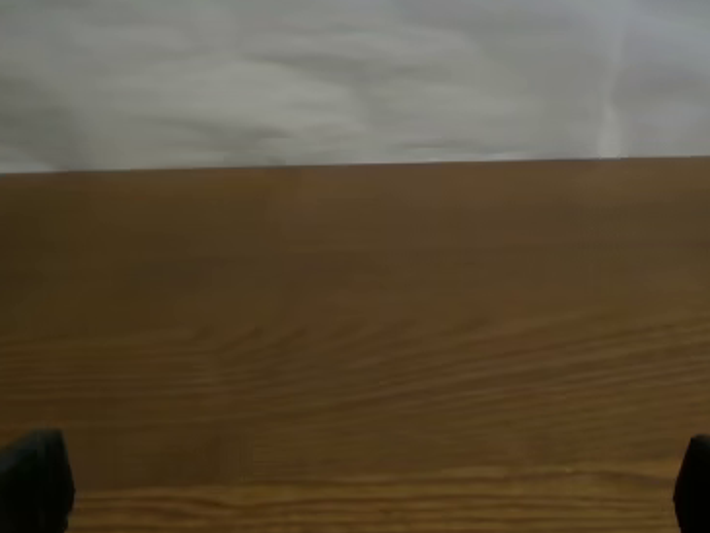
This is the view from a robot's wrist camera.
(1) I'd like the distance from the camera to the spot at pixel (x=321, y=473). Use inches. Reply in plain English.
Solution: That's 12.5 in.
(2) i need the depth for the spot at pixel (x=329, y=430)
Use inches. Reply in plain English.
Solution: I'd estimate 13.4 in.
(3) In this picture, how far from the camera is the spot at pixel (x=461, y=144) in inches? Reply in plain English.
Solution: Roughly 25.2 in from the viewpoint.
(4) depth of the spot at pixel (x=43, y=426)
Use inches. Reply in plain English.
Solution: The camera is 13.8 in from the spot at pixel (x=43, y=426).
